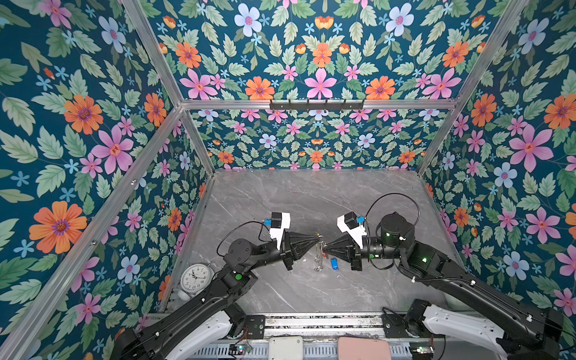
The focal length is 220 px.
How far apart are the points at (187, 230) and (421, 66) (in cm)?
122.5
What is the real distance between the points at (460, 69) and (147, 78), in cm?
117.2
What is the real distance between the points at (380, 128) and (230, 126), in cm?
72.5
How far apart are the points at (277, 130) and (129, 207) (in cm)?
66.6
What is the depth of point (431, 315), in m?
0.625
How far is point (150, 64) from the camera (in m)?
0.799
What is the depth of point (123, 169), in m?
0.688
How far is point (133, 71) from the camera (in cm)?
72.6
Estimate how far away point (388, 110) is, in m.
0.993
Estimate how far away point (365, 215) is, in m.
0.532
